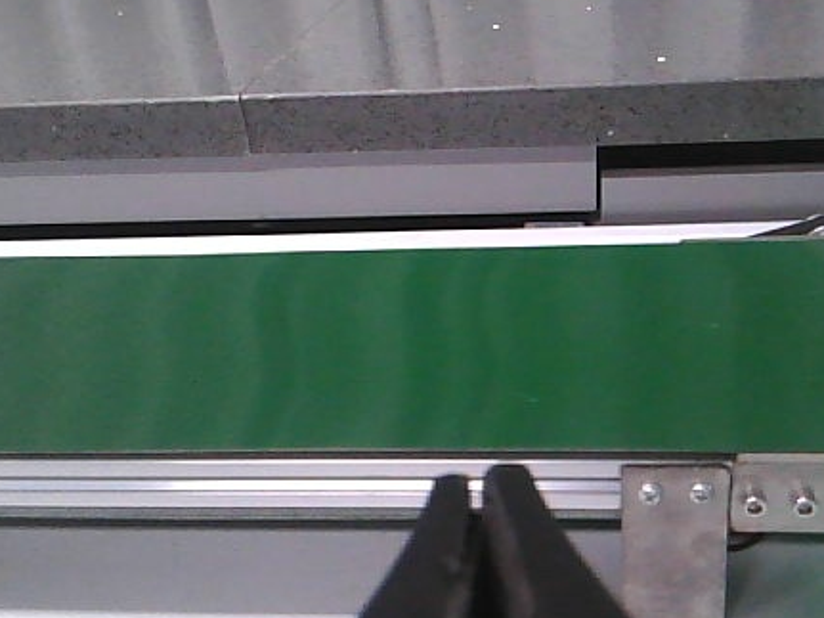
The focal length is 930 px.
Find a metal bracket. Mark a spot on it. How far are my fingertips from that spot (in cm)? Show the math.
Where the fingertips would meet: at (490, 541), depth ≈ 11.7 cm
Metal bracket: at (675, 506), depth ≈ 28.1 cm
Ahead = object depth − fingertip depth = 28.1 − 11.7 = 16.4 cm
Right of the fingertips ≈ 5.6 cm
Down from the fingertips ≈ 3.4 cm
Straight-line distance = √(ahead² + right² + down²) = √(16.4² + 5.6² + 3.4²) = 17.7 cm
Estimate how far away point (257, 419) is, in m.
0.312
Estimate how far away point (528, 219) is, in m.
0.573
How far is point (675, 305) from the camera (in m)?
0.353
